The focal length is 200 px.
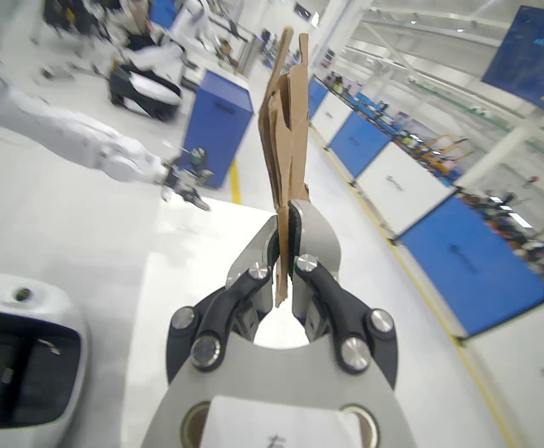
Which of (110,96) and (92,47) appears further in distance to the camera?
(92,47)

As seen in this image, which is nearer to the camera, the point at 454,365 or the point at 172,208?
the point at 172,208

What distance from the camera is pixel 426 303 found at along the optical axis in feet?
8.90

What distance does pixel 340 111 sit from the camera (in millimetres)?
4944

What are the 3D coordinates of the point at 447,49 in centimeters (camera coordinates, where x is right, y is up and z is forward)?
(364.7, 368.1, 420.4)

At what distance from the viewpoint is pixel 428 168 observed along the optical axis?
3220 mm

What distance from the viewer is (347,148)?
4730 mm

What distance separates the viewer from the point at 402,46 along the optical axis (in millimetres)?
5069

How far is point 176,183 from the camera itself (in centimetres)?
57.8

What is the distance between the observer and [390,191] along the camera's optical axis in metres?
3.62

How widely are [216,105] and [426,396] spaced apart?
2820mm

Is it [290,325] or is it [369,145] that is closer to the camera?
[290,325]

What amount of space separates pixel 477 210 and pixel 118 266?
3.67m

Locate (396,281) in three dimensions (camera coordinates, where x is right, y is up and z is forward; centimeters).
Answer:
(154.0, -86.4, 270.5)

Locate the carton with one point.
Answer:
(287, 127)

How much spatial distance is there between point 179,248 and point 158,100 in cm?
232.1

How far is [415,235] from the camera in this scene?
307.2cm

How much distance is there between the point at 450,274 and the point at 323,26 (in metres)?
6.39
